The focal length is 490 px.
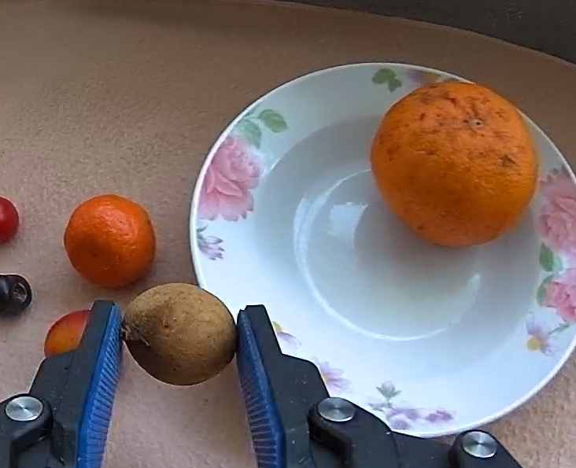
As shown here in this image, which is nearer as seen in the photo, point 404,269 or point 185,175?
point 404,269

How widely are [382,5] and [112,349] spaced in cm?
25.8

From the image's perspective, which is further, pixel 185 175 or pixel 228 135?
pixel 185 175

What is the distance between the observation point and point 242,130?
0.222 meters

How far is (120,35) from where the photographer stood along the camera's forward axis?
306mm

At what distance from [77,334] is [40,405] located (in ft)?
0.357

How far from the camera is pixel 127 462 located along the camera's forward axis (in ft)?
0.553

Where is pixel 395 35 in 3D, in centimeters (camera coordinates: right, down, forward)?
(7.1, -11.8, 27.6)

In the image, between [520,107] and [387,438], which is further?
[520,107]

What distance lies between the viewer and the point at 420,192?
18.3cm

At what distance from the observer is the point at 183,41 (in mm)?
297

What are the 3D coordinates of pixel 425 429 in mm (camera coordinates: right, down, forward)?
(49, 65, 151)

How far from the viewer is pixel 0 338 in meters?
0.196

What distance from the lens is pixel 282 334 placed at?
18.0 centimetres

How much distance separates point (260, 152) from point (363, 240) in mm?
63

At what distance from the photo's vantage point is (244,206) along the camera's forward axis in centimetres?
21.1

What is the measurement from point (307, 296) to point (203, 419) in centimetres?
6.5
